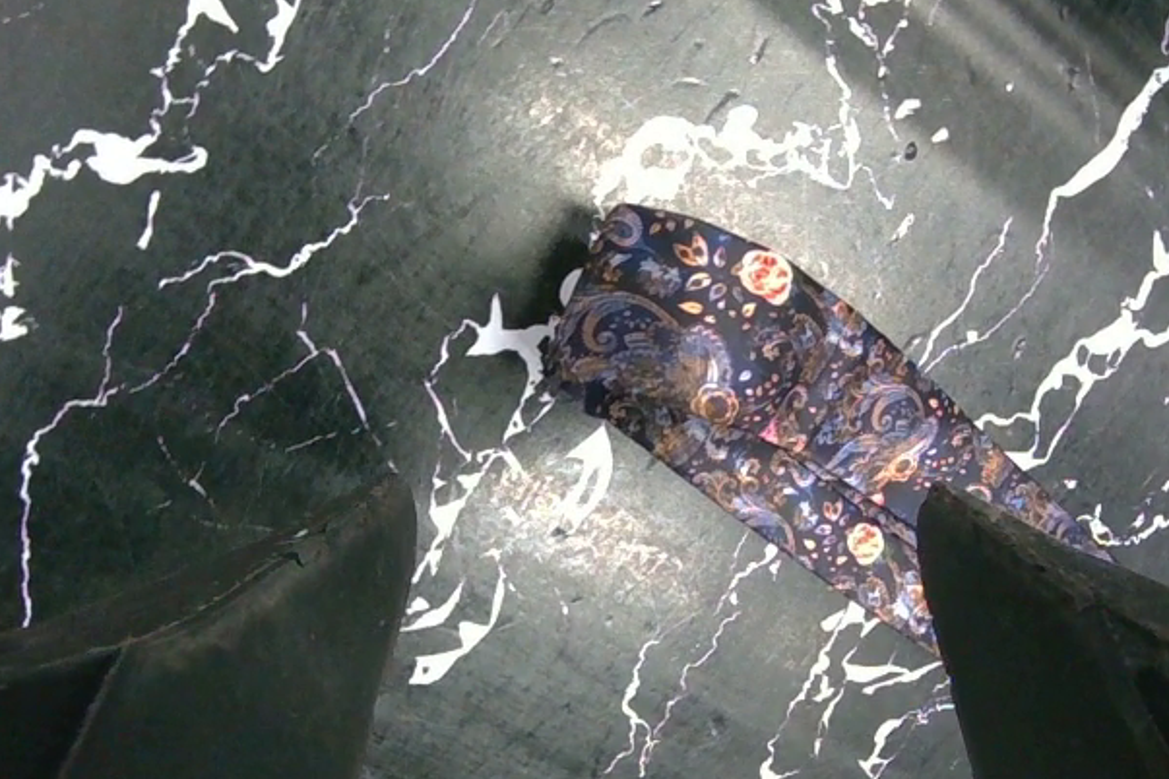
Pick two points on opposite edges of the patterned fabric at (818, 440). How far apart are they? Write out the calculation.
True size ≈ 5.8 cm
Opposite edges: (755, 529), (889, 341)
Size in the image = sqrt((889 - 755)^2 + (529 - 341)^2) = 231 px
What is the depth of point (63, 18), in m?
0.15
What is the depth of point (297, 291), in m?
0.17
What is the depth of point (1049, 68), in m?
0.21
